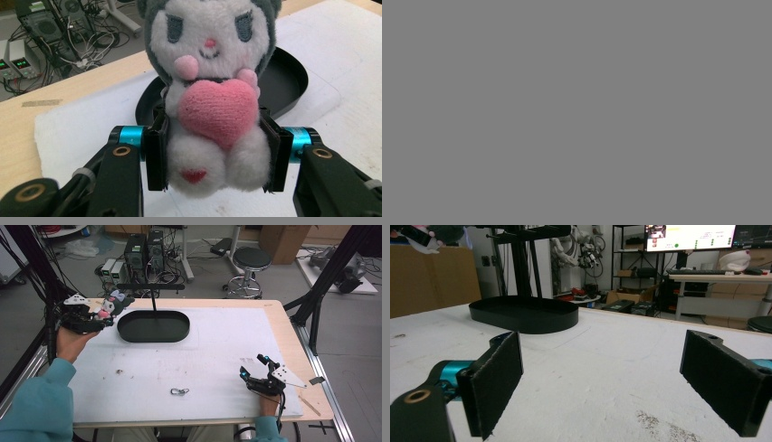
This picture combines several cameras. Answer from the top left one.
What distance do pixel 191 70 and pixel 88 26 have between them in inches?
64.79

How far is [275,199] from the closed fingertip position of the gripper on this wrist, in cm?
18.8

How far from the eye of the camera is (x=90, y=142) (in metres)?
0.283

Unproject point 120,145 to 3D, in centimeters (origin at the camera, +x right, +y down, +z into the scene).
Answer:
(-2.7, 1.4, 7.5)

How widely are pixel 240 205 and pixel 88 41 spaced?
156.5 centimetres

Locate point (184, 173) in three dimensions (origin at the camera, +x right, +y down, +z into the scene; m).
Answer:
(-0.002, 0.024, 0.071)

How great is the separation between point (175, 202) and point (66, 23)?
4.787 ft

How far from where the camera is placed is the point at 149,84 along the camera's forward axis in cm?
30.9

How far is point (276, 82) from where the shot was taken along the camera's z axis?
35.3 centimetres

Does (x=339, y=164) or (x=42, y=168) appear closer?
(x=339, y=164)

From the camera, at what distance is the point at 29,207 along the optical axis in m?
0.048

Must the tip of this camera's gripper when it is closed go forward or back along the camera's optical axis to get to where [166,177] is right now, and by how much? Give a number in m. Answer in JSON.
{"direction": "back", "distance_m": 0.035}

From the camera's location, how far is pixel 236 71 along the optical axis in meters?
0.067

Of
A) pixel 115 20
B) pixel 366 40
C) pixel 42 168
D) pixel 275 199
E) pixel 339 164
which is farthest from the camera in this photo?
pixel 115 20

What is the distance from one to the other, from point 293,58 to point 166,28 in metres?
0.349

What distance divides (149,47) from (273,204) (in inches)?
9.56

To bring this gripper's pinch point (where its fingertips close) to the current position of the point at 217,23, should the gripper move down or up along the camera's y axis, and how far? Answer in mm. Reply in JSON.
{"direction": "up", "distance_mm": 35}

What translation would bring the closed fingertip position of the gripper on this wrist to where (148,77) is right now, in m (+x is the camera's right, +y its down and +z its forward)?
(-0.089, -0.065, 0.250)

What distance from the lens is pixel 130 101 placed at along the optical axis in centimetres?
32.7

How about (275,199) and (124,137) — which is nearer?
(124,137)

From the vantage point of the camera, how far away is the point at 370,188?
0.202 ft

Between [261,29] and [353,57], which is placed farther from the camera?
[353,57]

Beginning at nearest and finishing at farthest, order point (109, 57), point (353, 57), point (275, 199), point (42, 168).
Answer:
point (275, 199) < point (42, 168) < point (353, 57) < point (109, 57)

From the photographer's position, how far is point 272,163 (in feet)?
0.245

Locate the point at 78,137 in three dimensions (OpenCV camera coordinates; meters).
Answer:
(-0.165, 0.043, 0.287)

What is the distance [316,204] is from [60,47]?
1.504 metres

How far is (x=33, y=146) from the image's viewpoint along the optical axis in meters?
0.295
